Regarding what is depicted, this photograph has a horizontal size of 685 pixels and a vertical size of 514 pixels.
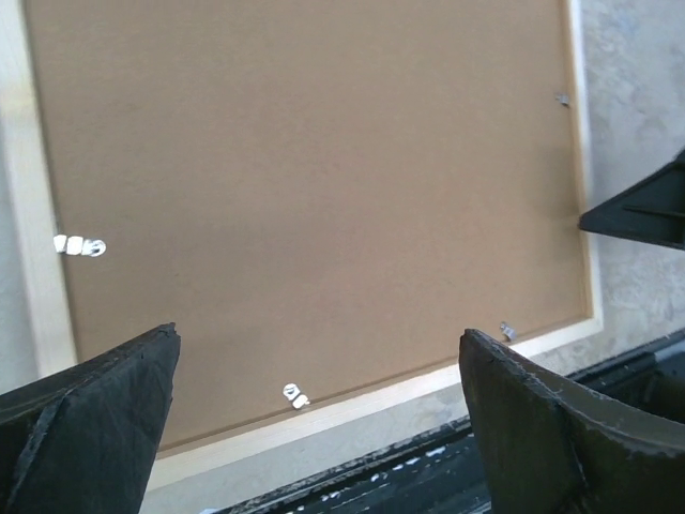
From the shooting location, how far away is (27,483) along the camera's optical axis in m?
0.074

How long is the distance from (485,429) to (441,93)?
0.285 metres

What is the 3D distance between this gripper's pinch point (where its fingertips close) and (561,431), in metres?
0.082

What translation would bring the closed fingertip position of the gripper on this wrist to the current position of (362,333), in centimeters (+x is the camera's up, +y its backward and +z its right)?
(-2.6, -16.5, 2.1)

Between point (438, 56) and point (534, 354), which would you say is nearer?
point (438, 56)

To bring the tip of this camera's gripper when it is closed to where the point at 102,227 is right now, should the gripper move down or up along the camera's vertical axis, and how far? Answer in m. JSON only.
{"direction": "up", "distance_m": 0.041}

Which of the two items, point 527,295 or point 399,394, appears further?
point 527,295

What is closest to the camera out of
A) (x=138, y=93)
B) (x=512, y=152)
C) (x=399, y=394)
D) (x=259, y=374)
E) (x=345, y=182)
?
(x=138, y=93)

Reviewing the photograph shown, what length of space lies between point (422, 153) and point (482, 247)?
93mm

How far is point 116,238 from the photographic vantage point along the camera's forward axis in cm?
23.6

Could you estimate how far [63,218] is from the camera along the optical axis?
8.84 inches

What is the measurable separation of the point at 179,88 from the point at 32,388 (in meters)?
0.202

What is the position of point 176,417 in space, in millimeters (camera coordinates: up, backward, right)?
(-88, -252, -92)

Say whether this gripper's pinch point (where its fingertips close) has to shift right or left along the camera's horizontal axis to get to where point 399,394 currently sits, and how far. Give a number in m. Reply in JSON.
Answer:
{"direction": "right", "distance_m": 0.049}

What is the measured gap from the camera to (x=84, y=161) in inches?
9.02

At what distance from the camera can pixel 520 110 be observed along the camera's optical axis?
39.3 centimetres

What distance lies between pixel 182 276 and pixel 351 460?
16.9 cm

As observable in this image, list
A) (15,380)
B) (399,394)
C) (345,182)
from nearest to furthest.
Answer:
(15,380) → (345,182) → (399,394)

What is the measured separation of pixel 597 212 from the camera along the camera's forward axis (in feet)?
1.202

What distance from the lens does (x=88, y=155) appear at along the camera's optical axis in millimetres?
230

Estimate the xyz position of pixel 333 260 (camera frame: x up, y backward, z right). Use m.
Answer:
(-0.003, -0.301, -0.006)

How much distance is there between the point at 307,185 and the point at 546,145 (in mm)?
245

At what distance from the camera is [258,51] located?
0.275m

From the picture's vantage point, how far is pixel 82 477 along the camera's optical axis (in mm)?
90

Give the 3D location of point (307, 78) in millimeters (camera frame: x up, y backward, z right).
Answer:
(112, -291, -22)

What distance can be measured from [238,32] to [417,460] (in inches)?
12.45
